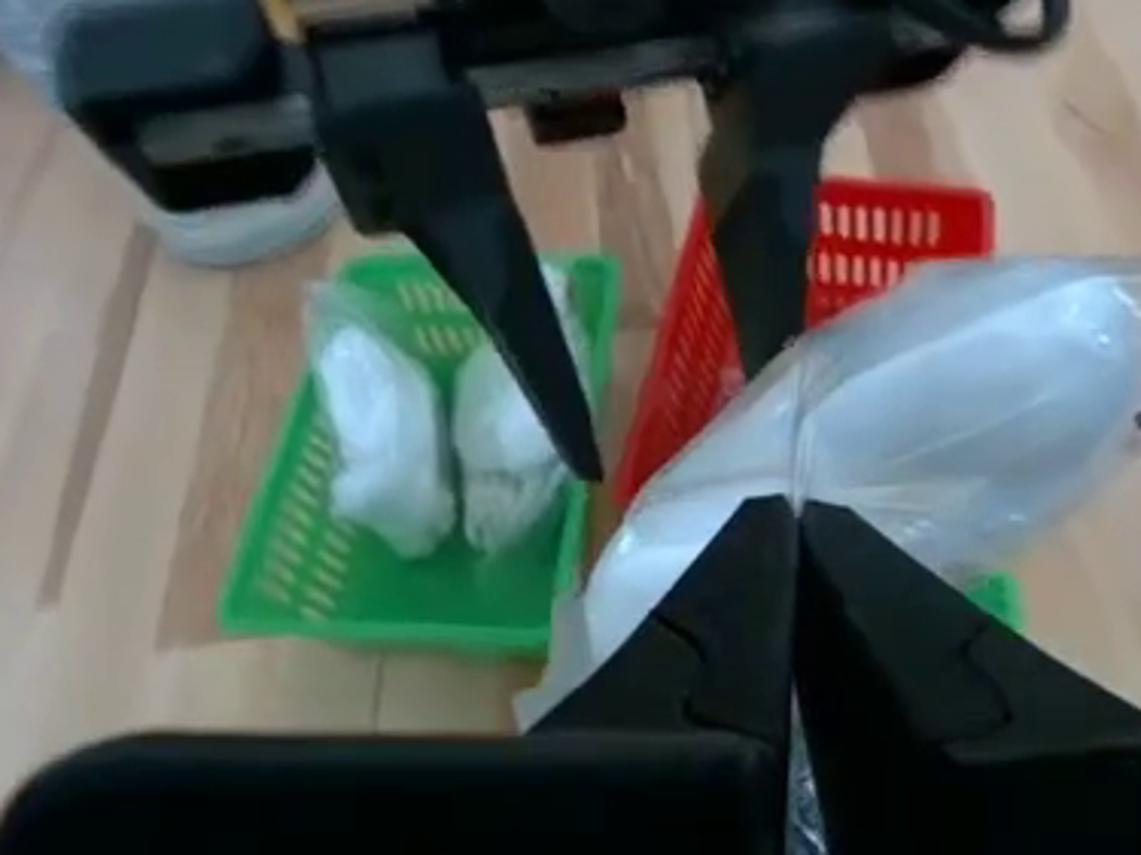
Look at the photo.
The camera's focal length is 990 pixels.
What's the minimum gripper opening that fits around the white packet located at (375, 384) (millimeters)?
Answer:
39mm
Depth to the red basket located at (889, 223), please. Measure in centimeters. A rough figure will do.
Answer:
39cm
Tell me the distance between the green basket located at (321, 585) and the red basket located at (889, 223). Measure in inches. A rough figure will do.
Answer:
10in
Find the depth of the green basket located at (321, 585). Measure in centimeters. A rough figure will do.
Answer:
36cm
